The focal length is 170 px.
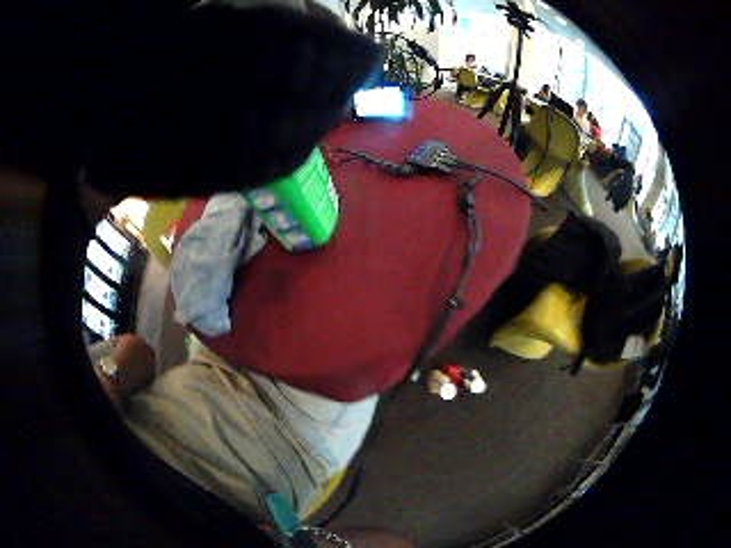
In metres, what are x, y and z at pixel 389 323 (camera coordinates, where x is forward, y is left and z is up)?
(0.150, -0.017, -0.053)

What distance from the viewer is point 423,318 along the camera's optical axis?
147mm

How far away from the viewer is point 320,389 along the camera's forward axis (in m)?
0.146

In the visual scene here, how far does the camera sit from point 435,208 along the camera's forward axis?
20.1 cm

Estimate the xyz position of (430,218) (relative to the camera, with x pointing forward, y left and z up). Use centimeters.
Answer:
(19.5, -7.1, 5.5)

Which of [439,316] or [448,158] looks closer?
[439,316]

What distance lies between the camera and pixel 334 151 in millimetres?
302

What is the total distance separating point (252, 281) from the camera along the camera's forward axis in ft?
0.620

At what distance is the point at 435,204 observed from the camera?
204 millimetres

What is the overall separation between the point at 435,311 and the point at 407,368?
0.061m

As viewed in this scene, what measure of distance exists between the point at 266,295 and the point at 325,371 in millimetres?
108

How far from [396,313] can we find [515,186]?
10.37 inches

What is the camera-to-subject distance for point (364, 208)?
0.216 meters

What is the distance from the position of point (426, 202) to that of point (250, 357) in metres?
0.278

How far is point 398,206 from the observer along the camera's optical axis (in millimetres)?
210

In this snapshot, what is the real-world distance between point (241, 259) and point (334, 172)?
198 millimetres

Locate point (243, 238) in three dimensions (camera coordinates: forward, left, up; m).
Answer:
(0.186, 0.162, 0.032)

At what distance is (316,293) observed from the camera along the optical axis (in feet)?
0.564

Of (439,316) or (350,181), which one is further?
(350,181)

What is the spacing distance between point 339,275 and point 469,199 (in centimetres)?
18.0

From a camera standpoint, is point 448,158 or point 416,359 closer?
point 416,359
